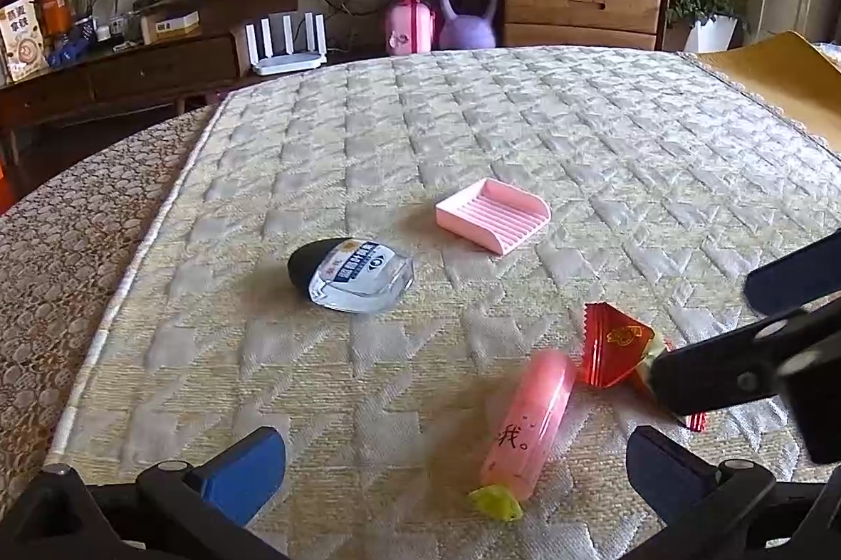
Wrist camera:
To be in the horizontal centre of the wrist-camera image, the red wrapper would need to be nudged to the left.
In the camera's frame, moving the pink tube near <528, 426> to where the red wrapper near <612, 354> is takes 3.0 centimetres right, 2.0 centimetres up and 1.6 centimetres forward.
